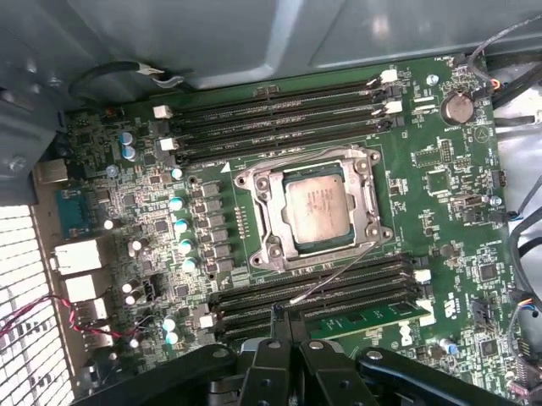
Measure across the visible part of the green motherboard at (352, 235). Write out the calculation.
Physical span ≈ 28.5 cm
Opposite edges: (115, 253), (505, 224)
Span in pixels = √((505 - 115)² + (253 - 224)²) = 391 px
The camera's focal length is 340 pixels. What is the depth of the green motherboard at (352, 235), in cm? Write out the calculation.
Depth = focal length × physical span / span in pixels = 340 × 28.5 / 391 = 24.8 cm
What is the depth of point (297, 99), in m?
0.229
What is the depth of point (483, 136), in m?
0.247
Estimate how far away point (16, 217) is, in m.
0.171
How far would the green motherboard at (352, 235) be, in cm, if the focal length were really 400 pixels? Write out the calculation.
Depth = focal length × physical span / span in pixels = 400 × 28.5 / 391 = 29.2 cm
